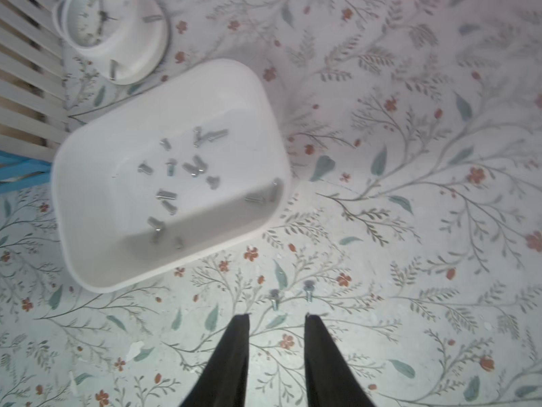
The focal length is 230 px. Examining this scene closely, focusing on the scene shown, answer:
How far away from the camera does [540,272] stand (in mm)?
207

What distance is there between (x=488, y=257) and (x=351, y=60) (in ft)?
0.78

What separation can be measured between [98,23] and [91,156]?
0.495 ft

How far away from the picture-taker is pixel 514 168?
216 millimetres

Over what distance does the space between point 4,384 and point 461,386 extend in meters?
0.56

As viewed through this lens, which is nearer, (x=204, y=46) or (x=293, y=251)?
(x=293, y=251)

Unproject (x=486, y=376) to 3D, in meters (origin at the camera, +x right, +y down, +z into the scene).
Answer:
(0.202, 0.151, 0.212)

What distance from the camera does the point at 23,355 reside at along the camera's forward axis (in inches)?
12.74

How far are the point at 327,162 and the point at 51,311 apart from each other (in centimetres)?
41.1

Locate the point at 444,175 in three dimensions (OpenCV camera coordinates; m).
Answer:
(0.178, -0.027, 0.228)

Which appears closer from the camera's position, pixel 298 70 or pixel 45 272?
pixel 298 70

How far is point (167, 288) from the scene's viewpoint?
0.29m

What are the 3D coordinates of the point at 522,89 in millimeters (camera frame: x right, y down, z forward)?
(250, -106, 218)

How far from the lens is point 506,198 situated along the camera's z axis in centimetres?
21.6

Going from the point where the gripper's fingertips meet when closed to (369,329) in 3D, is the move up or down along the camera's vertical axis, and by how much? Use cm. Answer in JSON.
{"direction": "down", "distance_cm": 7.2}

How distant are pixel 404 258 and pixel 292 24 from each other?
0.28m

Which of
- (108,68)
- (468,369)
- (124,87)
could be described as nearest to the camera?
(468,369)

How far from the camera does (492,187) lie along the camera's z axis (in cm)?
21.9

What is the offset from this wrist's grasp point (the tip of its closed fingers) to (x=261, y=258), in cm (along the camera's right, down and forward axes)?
(-1.3, 1.0, 16.7)

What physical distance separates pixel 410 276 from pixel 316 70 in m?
0.23

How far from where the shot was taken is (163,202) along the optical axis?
0.29m

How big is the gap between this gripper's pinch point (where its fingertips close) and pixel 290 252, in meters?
0.16

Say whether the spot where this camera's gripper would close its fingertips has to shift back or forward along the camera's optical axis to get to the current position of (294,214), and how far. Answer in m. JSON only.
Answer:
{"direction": "forward", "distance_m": 0.162}

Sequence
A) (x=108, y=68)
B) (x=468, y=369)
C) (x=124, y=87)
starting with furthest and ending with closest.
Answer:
(x=124, y=87), (x=108, y=68), (x=468, y=369)

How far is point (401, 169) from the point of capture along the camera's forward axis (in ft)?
0.78

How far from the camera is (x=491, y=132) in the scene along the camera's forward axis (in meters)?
0.22
